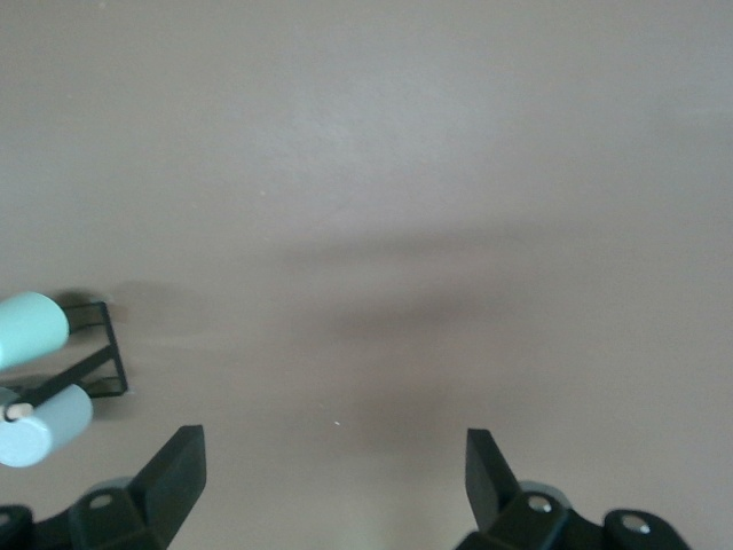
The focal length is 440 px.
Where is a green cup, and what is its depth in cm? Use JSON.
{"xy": [29, 325], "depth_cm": 46.7}
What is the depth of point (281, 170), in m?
0.544
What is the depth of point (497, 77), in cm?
51.8
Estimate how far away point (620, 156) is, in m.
0.535
